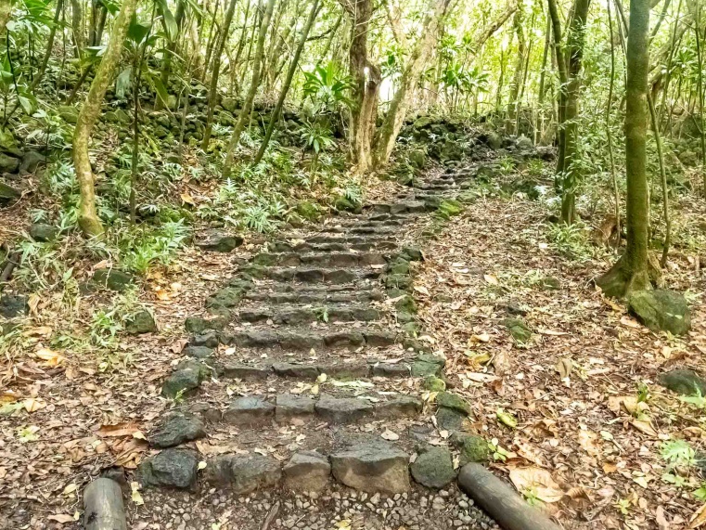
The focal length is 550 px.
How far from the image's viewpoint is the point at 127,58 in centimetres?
672

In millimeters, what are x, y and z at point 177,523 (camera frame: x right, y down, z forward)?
(-977, 1443, 3043)

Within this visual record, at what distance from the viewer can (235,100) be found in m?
10.7

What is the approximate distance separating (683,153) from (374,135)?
6040 mm

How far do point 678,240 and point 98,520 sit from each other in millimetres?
6965

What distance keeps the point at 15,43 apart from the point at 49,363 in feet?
14.7

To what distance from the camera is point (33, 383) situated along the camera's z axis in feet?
13.1

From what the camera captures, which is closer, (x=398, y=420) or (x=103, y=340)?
(x=398, y=420)

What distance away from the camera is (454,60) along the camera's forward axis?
1288 centimetres

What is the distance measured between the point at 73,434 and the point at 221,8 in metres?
11.3

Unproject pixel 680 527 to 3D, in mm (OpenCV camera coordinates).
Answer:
(1774, 1422, 2851)

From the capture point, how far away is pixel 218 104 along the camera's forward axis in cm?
1035

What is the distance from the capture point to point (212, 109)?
29.7 feet

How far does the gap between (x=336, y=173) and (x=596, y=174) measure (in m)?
4.44

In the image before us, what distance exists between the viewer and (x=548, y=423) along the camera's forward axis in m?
3.62

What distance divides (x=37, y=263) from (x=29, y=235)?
482 millimetres

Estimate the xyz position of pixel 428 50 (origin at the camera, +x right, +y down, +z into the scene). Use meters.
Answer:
(1.36, -3.85, 9.96)

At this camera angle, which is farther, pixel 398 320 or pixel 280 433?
pixel 398 320

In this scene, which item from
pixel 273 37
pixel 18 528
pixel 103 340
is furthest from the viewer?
pixel 273 37

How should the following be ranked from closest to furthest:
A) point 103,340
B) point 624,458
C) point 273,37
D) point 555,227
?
point 624,458, point 103,340, point 555,227, point 273,37

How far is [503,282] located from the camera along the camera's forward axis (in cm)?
579

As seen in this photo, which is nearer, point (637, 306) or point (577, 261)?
point (637, 306)

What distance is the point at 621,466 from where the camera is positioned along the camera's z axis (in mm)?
3287
